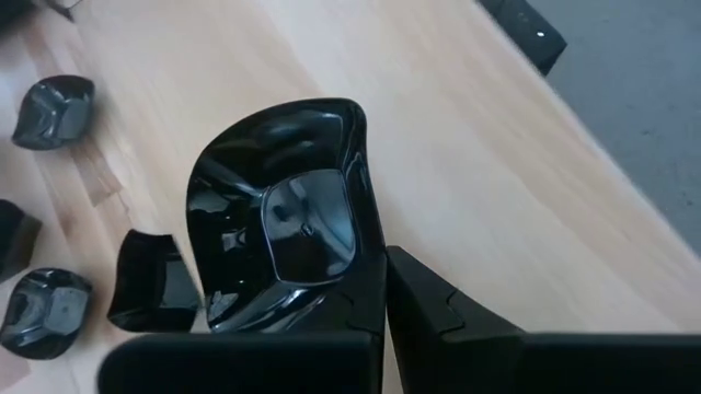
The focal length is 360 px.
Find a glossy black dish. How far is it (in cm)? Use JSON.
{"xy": [49, 299], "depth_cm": 33.8}
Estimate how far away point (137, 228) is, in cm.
36.2
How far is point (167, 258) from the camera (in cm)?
33.8
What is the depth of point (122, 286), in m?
0.32
